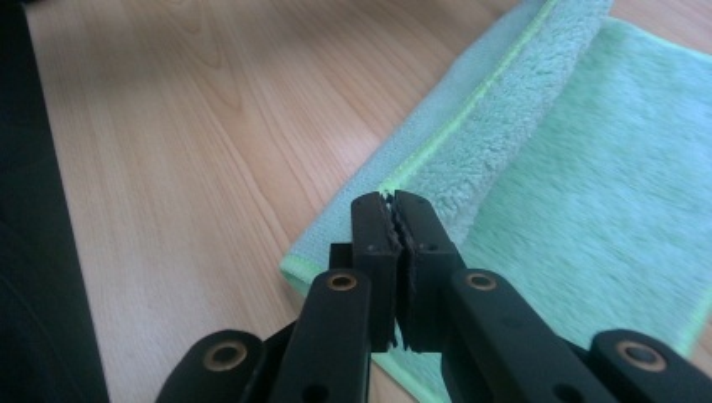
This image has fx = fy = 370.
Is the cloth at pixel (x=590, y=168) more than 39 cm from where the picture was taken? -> no
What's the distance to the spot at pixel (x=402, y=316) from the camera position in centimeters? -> The photo places the spot at pixel (x=402, y=316) at a depth of 8.0 cm.
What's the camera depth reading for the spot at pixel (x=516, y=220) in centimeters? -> The distance between the lens and the spot at pixel (x=516, y=220) is 17.0 cm.
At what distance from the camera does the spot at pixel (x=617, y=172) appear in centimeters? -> The spot at pixel (x=617, y=172) has a depth from the camera of 18.0 cm.
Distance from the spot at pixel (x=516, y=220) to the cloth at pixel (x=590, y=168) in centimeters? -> The spot at pixel (x=516, y=220) lies at a distance from the cloth at pixel (x=590, y=168) of about 5.1 cm.
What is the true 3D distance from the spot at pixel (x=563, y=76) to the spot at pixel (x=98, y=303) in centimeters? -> The Euclidean distance from the spot at pixel (x=563, y=76) to the spot at pixel (x=98, y=303) measures 25.0 cm.
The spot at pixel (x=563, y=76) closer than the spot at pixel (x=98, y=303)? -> no
